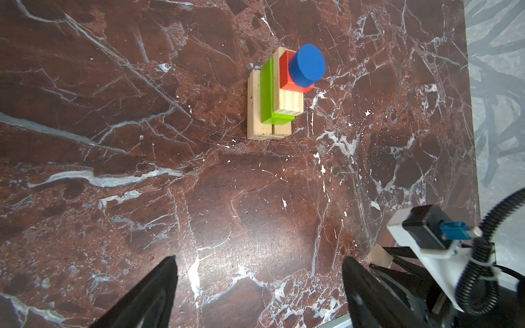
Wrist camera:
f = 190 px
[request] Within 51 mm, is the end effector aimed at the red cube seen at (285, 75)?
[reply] Nope
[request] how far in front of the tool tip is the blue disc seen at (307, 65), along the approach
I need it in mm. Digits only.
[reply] 118
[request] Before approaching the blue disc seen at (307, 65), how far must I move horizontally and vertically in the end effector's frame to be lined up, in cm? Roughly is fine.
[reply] 4 right and 9 up
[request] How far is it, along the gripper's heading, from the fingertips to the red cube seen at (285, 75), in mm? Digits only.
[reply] 130
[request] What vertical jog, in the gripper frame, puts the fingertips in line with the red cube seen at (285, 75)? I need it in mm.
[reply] 79 up
